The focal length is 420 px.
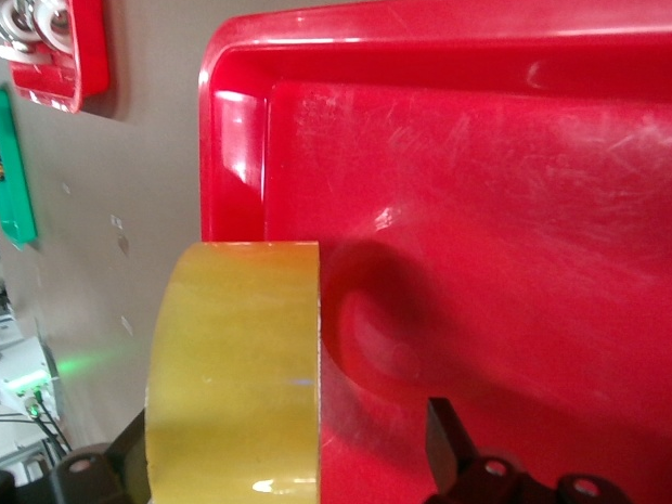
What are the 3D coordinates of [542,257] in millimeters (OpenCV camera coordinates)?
(67, 2, 136)

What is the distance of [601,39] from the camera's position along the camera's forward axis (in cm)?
9.2

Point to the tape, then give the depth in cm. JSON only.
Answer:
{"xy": [236, 372], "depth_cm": 11.6}

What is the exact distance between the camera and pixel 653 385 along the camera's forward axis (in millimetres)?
120

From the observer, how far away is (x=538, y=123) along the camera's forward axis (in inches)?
5.05

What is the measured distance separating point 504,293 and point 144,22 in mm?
327

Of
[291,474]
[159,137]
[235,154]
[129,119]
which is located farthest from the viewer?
[129,119]

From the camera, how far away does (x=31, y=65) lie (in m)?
0.553

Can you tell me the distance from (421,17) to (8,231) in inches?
44.91

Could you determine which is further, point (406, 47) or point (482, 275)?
point (482, 275)

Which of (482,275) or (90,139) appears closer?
(482,275)

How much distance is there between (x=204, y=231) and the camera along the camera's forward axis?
0.240 meters

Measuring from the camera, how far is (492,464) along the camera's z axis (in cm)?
10.5

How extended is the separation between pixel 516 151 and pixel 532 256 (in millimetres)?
35

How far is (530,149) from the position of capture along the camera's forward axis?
13.2 cm

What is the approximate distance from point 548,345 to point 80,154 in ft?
1.821

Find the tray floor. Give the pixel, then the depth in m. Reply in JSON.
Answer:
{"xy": [506, 242], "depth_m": 0.143}

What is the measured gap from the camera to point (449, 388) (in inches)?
6.80

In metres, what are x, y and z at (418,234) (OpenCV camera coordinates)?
(0.033, -0.007, 0.169)
